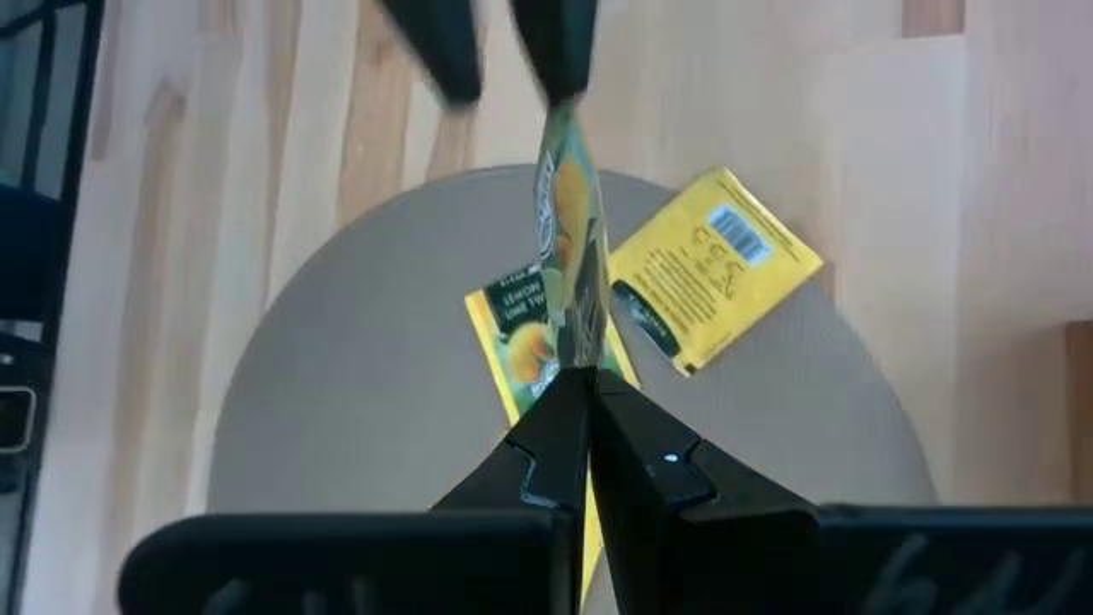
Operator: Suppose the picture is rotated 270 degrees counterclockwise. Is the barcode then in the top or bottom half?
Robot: bottom
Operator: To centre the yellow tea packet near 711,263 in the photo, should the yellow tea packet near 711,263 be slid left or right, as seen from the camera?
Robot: left
